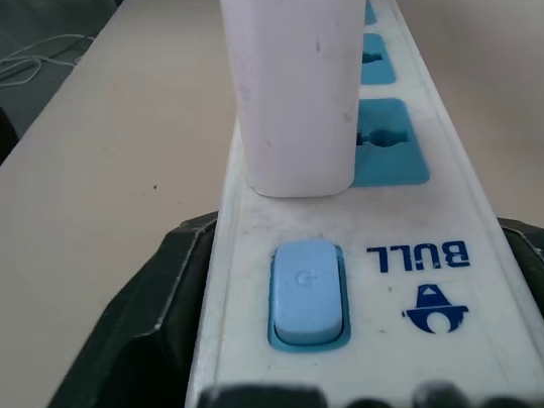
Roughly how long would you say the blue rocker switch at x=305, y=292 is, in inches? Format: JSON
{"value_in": 0.7}
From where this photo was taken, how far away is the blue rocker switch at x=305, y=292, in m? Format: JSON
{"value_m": 0.065}
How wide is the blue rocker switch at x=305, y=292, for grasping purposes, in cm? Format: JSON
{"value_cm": 1.1}
